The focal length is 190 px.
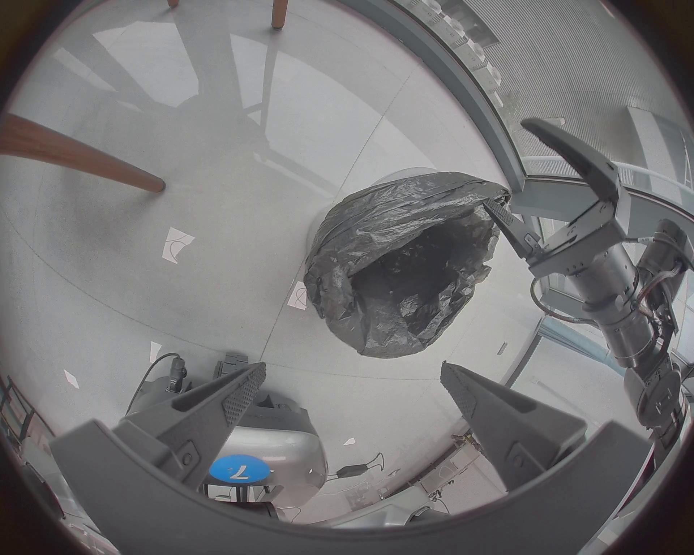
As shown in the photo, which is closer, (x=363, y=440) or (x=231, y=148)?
(x=231, y=148)

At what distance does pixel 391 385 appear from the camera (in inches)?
25.74

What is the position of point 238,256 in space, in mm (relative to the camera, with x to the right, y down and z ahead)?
(-210, -42, 332)

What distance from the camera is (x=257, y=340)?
39.8 centimetres

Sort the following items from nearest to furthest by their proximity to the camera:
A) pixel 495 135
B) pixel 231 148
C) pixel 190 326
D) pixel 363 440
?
1. pixel 231 148
2. pixel 190 326
3. pixel 495 135
4. pixel 363 440

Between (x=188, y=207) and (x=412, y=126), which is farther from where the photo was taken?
(x=412, y=126)

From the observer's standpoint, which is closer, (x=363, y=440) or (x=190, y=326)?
(x=190, y=326)

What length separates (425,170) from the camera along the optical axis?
42.6 centimetres

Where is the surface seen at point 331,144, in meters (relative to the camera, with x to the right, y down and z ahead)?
(-0.030, -0.268, 0.330)

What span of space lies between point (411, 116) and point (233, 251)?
0.52 metres

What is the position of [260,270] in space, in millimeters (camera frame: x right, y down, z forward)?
(-173, -14, 357)

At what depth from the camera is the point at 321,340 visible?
46.5cm

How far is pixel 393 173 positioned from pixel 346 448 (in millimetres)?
1132

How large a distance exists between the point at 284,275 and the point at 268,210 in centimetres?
13.4

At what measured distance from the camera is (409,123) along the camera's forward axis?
0.37 metres

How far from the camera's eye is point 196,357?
0.34 metres

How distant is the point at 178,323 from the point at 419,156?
2.250 feet

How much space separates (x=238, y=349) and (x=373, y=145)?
0.55 metres

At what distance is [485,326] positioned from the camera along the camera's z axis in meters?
0.85

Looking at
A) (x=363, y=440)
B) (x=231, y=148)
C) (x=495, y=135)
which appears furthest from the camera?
(x=363, y=440)

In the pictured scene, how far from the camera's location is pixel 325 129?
0.32 meters

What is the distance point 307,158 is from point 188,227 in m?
0.26

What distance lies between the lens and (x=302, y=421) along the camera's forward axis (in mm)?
297
